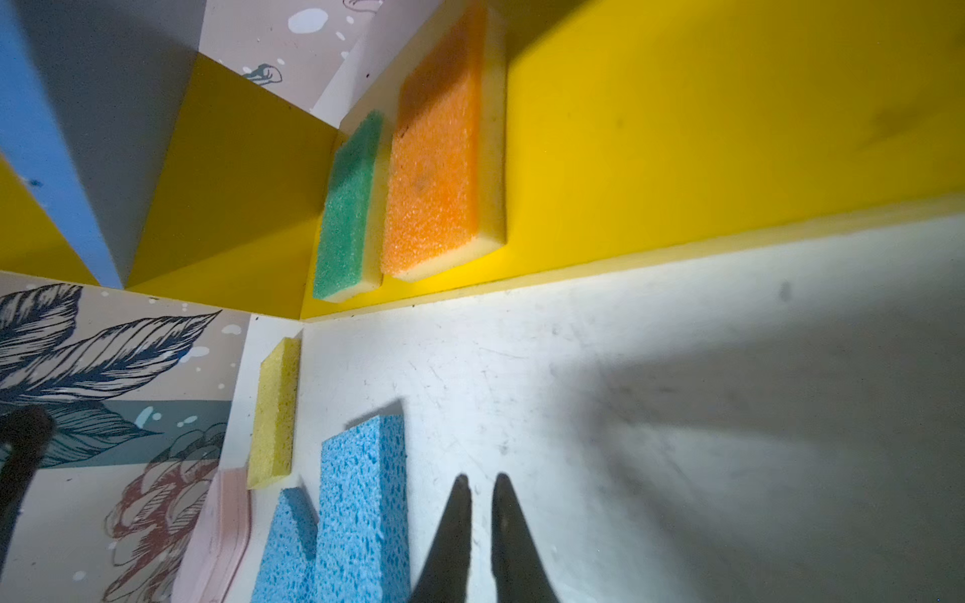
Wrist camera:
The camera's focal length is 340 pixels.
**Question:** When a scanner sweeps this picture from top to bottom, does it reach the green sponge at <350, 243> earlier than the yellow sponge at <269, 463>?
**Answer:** Yes

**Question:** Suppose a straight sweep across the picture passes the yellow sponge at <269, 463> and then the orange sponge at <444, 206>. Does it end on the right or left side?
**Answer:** Right

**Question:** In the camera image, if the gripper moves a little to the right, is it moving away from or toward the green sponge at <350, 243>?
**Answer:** Away from

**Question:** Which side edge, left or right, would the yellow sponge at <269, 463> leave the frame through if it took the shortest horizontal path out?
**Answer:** Left

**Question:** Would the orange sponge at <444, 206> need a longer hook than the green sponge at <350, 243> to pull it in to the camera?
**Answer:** No

